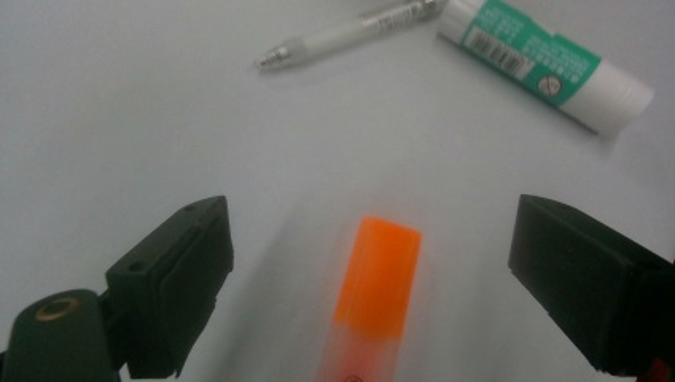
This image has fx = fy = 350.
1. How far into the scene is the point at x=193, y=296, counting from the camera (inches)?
2.9 inches
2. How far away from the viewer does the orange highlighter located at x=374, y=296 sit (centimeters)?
11.9 centimeters
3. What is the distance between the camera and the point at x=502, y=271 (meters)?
0.141 meters
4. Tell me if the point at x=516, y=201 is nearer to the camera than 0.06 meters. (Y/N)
N
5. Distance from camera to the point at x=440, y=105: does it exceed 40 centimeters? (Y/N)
N
